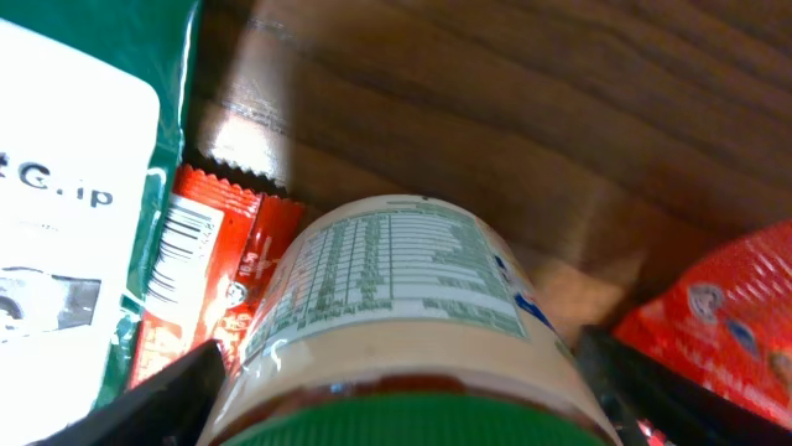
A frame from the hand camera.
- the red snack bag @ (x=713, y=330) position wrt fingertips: Right 7.1 centimeters, up 1.3 centimeters, back 0.1 centimeters.
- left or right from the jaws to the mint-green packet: Left.
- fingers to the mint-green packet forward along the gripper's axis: 0.7 centimeters.
